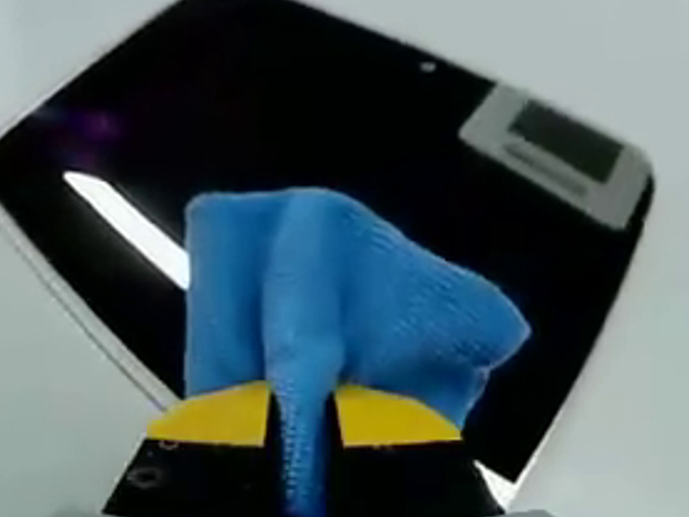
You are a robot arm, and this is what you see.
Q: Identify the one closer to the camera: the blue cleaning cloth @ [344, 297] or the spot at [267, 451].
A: The spot at [267, 451]
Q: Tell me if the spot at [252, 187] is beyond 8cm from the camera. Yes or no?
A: Yes
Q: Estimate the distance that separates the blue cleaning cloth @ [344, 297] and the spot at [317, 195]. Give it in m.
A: ~0.031m
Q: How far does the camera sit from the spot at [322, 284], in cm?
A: ~12.5cm
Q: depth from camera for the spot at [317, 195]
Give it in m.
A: ~0.140m
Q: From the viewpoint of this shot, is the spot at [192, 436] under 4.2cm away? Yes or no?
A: No
